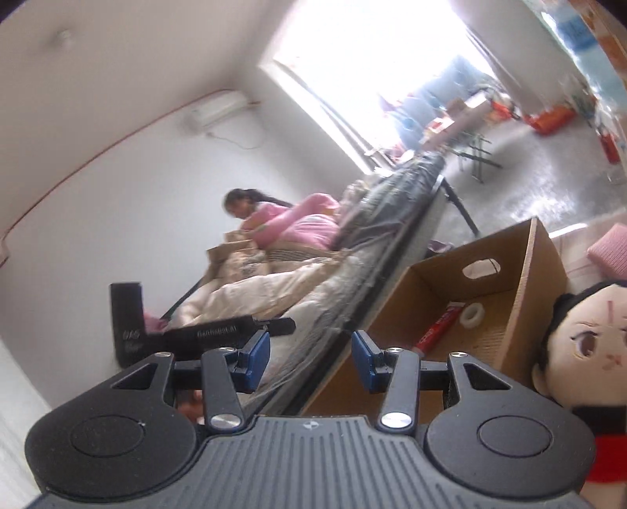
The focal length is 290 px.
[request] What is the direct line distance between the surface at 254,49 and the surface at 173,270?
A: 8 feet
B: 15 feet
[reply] A: 8 feet
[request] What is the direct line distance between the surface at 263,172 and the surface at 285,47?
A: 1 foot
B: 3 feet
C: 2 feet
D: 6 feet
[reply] D: 6 feet
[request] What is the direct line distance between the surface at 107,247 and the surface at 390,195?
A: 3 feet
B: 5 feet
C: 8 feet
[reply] C: 8 feet
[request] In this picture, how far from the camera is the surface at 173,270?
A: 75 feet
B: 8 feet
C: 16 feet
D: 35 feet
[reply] B: 8 feet
